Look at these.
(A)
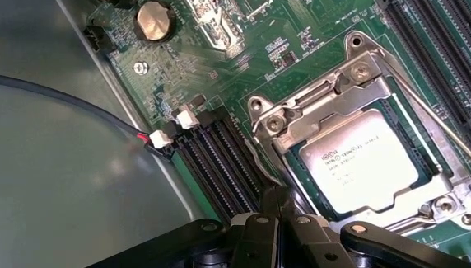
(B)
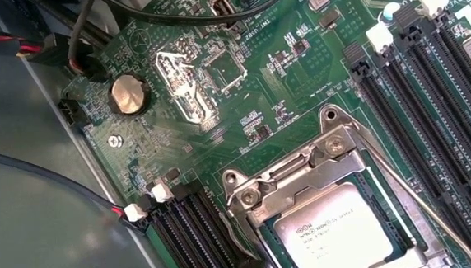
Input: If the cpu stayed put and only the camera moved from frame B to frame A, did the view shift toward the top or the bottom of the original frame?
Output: The bottom
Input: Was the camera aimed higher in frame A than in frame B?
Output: No
